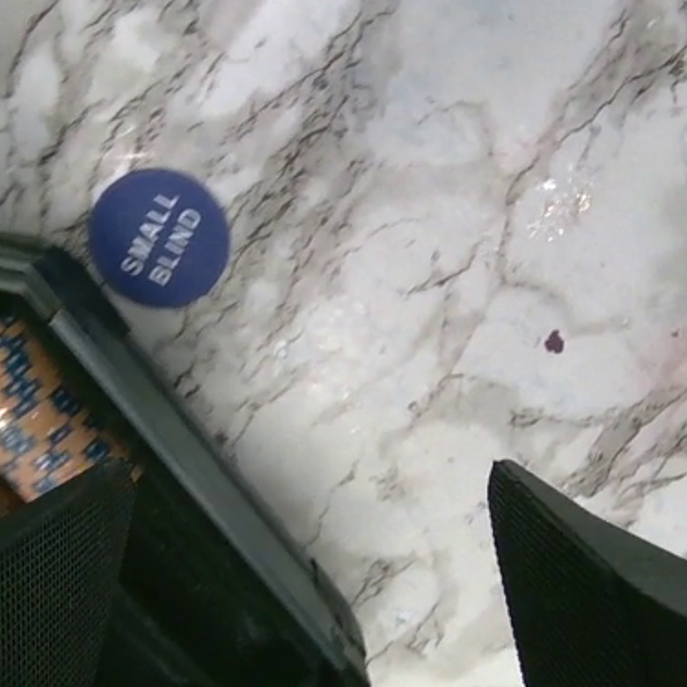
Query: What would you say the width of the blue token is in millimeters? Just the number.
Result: 48
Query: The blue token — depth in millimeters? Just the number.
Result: 247
